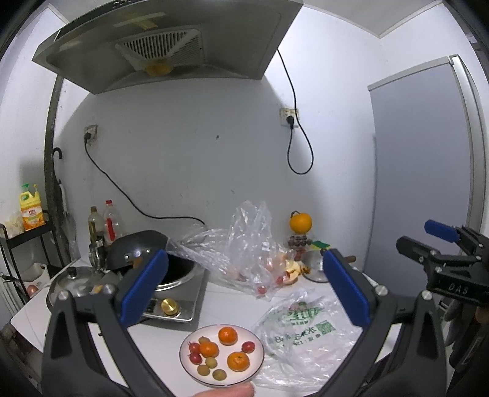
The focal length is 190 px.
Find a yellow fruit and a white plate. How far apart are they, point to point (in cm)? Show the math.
Yellow fruit: at (301, 222), depth ≈ 74.0 cm
White plate: at (209, 331), depth ≈ 35.5 cm
Gap across the image ≈ 38.4 cm
Depth gap = 74.0 - 35.5 = 38.5 cm
Straight-line distance = sqrt(gap across the image^2 + depth gap^2) = sqrt(38.4^2 + 38.5^2) = 54.4 cm
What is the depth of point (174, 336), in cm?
34.9
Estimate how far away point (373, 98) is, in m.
0.607
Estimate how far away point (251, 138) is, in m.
0.799
